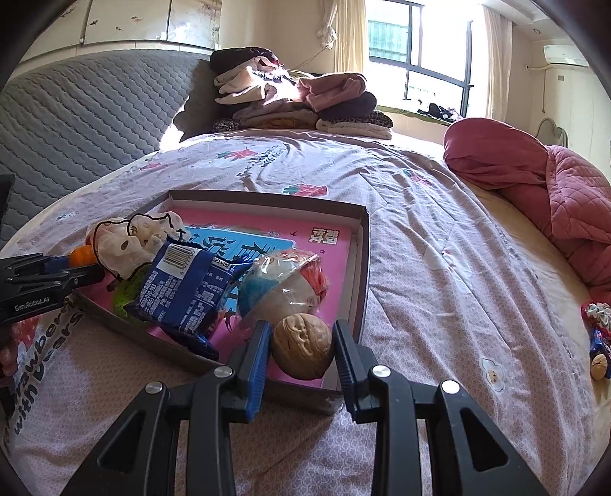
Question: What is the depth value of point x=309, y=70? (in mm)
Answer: Somewhere near 1900 mm.

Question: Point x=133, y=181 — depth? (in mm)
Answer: The camera is 440 mm from point x=133, y=181.

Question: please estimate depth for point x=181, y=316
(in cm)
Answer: Roughly 11.0 cm.

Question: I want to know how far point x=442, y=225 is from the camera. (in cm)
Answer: Roughly 30.3 cm.

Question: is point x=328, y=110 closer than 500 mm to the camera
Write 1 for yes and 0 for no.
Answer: 0

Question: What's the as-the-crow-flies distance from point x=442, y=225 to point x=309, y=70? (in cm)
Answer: The distance is about 264.0 cm.

